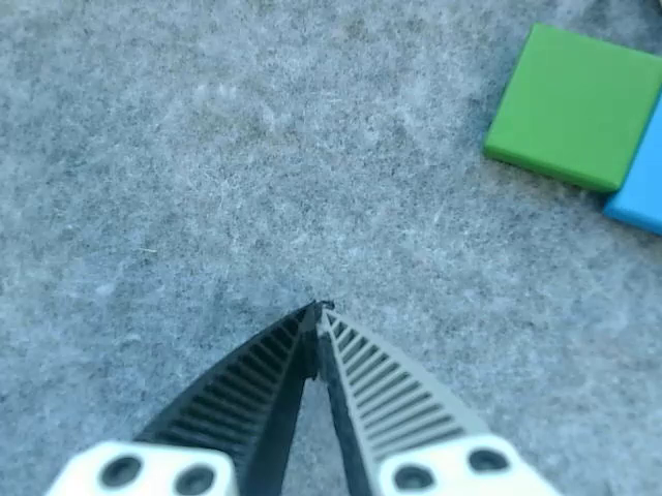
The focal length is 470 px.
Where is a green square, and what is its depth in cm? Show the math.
Location: (580, 95)
Edge pixels: (507, 84), (643, 130)
Size in the image = √((643 − 507)² + (130 − 84)²) = 144 px
True size ≈ 3.5 cm
Depth = focal length × true size ÷ size in the image = 470 × 3.5 ÷ 144 = 11.4 cm
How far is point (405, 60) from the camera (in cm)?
13.6
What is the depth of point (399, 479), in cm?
7.0
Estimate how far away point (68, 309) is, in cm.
14.4
